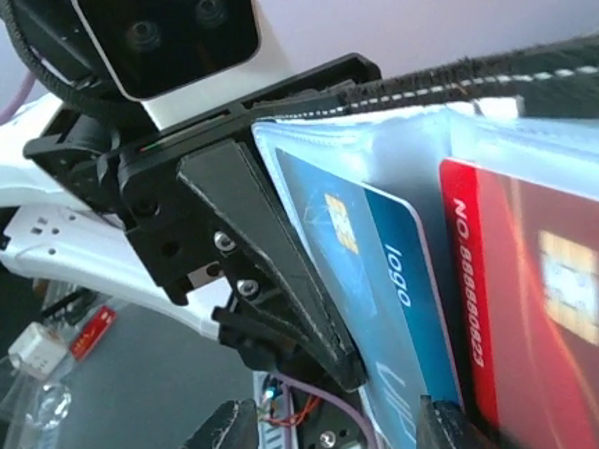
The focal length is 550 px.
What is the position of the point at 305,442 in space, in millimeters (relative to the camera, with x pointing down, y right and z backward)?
(208, 6, -516)

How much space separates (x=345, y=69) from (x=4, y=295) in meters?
3.620

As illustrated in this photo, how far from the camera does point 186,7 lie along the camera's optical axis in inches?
5.54

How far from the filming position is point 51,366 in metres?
0.843

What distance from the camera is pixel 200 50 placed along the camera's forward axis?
0.501 feet

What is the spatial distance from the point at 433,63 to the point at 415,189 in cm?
67.4

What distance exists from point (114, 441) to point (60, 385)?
0.591 feet

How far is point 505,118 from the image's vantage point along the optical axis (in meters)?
0.062

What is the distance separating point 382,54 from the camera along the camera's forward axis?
2.250 feet

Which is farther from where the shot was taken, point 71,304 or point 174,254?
point 71,304

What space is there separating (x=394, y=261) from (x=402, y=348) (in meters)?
0.019

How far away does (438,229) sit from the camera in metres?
0.078

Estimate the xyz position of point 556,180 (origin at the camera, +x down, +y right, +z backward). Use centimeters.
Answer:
(-0.4, 2.6, -5.4)

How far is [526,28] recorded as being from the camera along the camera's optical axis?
67.9 cm

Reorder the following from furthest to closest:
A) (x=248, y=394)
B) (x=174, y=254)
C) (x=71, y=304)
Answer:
(x=71, y=304) → (x=248, y=394) → (x=174, y=254)

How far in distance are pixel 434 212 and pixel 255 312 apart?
0.370ft

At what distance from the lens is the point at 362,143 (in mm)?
79

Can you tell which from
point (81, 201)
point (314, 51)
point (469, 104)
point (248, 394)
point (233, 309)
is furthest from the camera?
point (314, 51)

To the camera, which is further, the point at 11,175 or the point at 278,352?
the point at 278,352

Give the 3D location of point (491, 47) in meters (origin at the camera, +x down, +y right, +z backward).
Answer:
(-0.229, 0.249, -0.695)

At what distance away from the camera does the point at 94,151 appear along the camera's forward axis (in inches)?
11.27

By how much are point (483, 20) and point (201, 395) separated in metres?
0.572

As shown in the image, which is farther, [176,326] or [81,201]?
[176,326]
